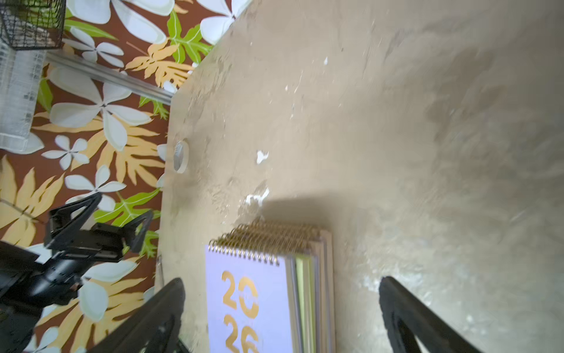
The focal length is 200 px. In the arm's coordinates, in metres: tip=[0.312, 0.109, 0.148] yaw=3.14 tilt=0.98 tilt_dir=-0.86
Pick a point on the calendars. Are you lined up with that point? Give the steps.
Calendars: at (253, 299)
Spot straight below the gripper: (382, 257)
Error right in the image ≈ -0.101 m
Error up in the image ≈ -0.041 m
Image right, in the arm's axes = (cos(yaw), sin(yaw)) = (cos(3.14), sin(3.14)) = (-1.000, 0.002)
Image up, in the arm's axes = (-sin(yaw), cos(yaw)) = (-0.002, -1.000)
Move = error right × image right + error up × image up = -0.101 × (-1.000, 0.002) + (-0.041) × (-0.002, -1.000) = (0.101, 0.041) m
Target = tip + move = (0.312, 0.109) + (0.101, 0.041) = (0.413, 0.150) m
Distance to move = √(0.101² + 0.041²) = 0.109 m
Lined up (within 0.02 m)? 0.109 ≥ 0.02, so no
